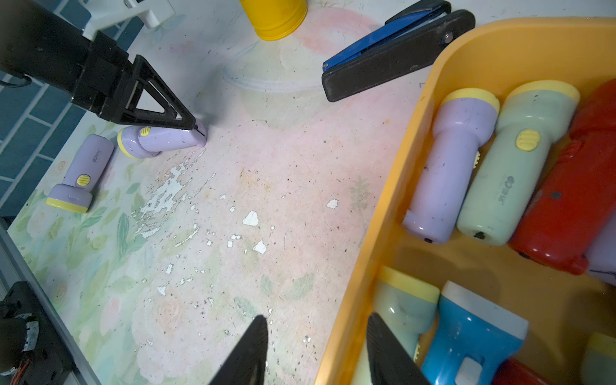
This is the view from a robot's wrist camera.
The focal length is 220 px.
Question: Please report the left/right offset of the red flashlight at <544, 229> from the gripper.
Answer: right: 0.16 m

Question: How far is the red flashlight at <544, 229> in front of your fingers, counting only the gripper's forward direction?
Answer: 0.06 m

